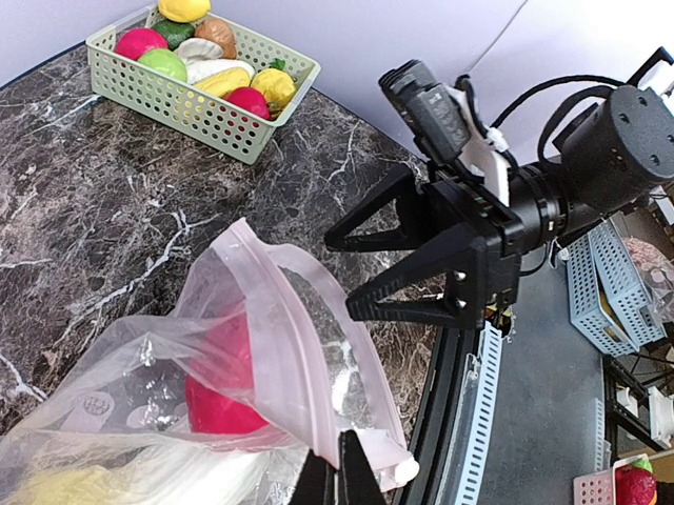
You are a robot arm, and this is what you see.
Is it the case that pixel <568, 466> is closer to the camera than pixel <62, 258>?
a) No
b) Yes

a)

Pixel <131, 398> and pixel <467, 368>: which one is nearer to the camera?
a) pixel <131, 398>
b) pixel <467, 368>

a)

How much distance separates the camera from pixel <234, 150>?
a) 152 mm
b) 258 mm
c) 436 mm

c)

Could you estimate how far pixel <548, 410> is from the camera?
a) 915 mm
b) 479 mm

b)

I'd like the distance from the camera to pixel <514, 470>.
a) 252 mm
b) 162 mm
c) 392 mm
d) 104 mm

c)

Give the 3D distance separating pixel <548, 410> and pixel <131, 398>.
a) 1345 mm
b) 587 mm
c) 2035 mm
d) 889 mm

b)

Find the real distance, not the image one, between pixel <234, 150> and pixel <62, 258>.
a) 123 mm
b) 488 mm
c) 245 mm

c)

